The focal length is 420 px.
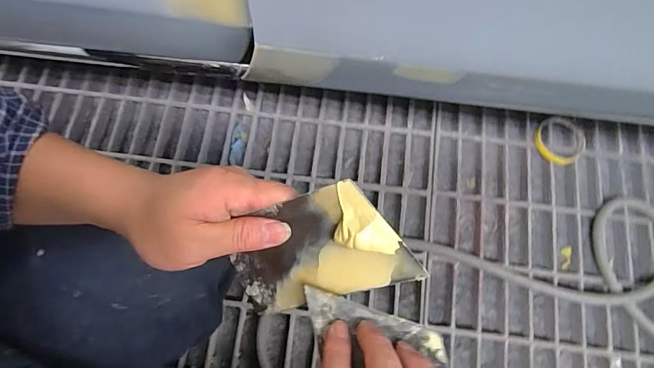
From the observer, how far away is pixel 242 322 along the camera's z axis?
66.8 cm

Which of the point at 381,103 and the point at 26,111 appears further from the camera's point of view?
the point at 381,103

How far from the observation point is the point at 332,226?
25.3 cm

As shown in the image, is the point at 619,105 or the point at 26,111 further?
the point at 619,105

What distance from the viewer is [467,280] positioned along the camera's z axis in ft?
2.26

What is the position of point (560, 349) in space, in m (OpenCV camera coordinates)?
(0.357, 0.253, 0.647)

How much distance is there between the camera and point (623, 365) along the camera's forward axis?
64.1 cm

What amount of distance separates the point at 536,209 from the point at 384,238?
21.80 inches

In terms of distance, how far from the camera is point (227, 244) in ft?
0.82

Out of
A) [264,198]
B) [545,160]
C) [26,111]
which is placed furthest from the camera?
[545,160]

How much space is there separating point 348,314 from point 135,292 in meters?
0.19

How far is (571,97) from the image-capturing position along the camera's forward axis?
37.1cm

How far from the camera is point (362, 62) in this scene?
0.34m

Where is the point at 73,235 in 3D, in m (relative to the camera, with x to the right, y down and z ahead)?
(-0.198, 0.040, 0.331)

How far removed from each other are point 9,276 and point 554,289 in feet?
2.21

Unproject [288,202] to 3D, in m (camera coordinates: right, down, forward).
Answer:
(-0.023, 0.011, 0.253)

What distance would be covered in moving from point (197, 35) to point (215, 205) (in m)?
0.19

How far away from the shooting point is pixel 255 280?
0.28 metres

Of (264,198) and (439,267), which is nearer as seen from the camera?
(264,198)

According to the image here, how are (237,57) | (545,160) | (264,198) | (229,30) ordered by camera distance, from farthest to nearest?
(545,160) → (237,57) → (229,30) → (264,198)

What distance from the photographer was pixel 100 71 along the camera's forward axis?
788 mm

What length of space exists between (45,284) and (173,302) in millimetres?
95

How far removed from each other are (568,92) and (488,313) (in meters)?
0.43
